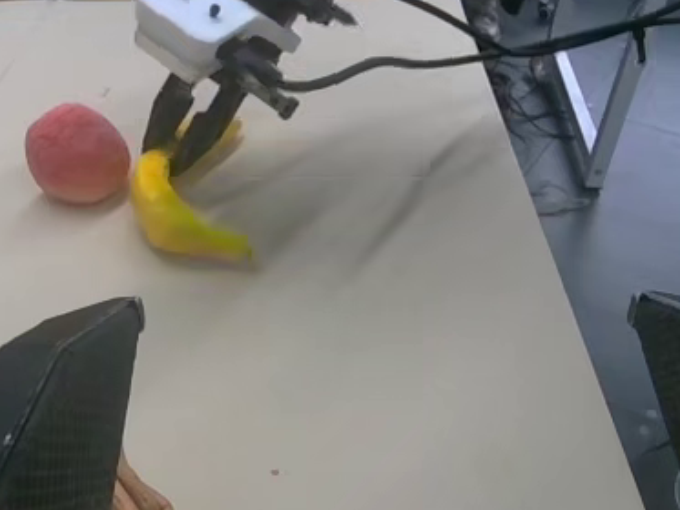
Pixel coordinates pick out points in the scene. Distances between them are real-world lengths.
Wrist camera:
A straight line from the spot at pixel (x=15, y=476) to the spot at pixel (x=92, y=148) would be 40 centimeters long.
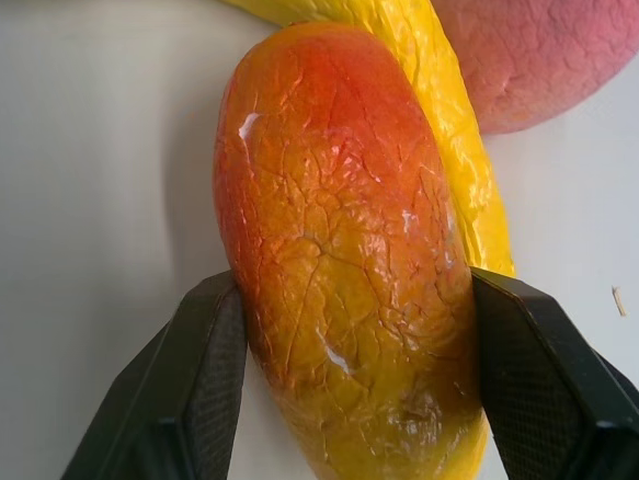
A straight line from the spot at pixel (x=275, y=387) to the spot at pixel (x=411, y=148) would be 5 centimeters long.
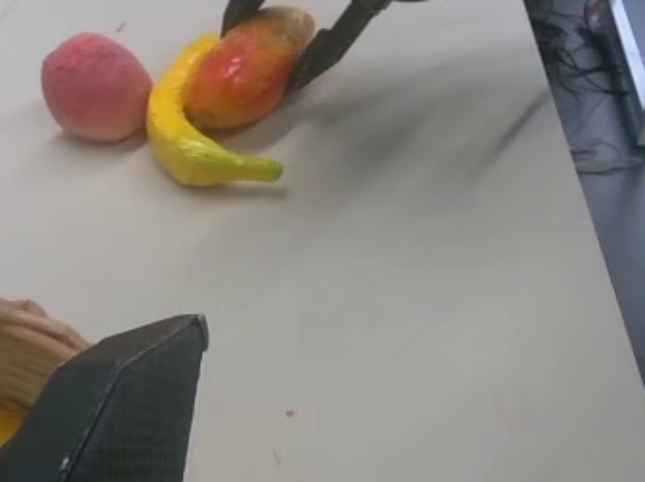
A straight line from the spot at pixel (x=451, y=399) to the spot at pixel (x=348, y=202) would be 14 centimeters long.
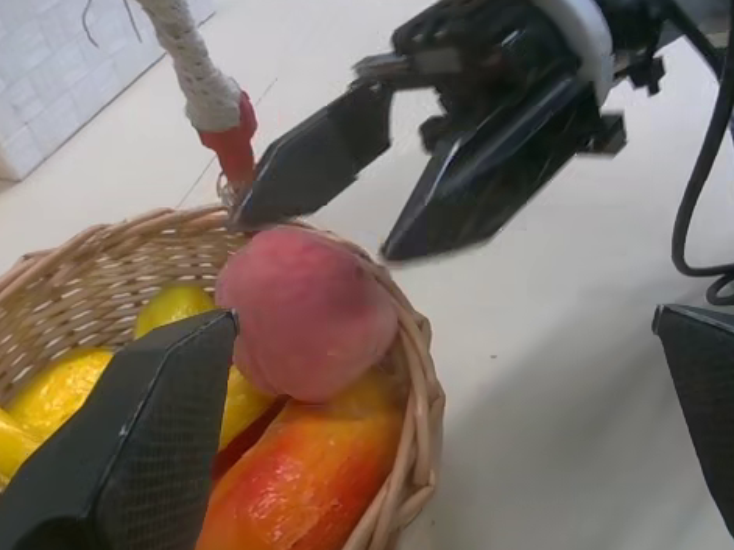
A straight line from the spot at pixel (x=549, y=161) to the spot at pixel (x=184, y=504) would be 13 centimeters long.
